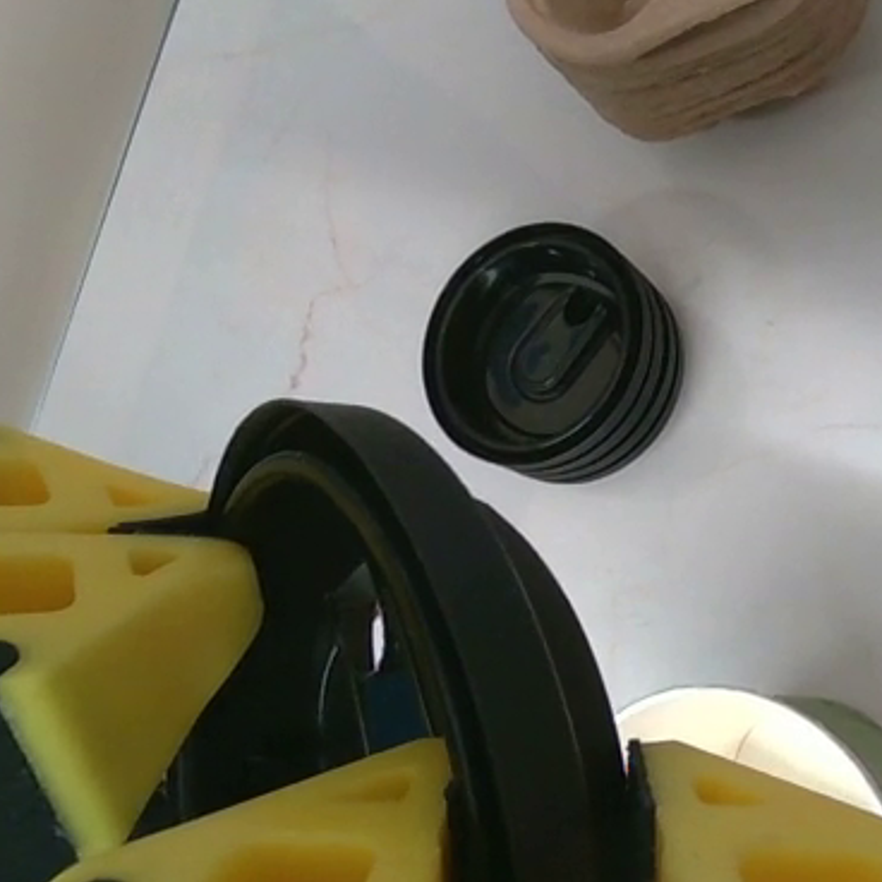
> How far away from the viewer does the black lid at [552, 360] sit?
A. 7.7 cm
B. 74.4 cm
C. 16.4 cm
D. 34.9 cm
D
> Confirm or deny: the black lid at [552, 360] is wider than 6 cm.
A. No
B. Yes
B
